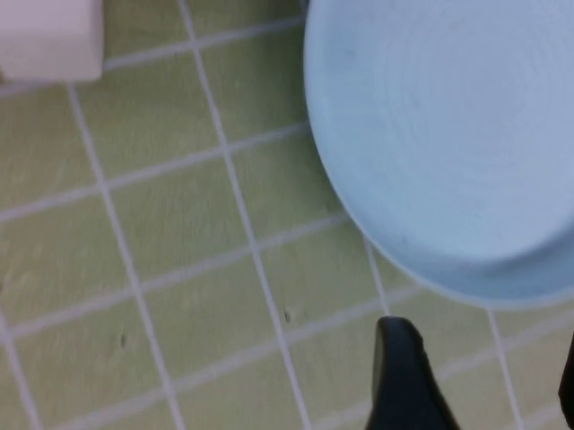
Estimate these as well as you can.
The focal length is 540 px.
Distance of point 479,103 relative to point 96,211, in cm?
Approximately 17.3 centimeters.
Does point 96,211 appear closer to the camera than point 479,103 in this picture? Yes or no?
Yes
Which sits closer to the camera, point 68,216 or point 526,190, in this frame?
Looks like point 68,216.
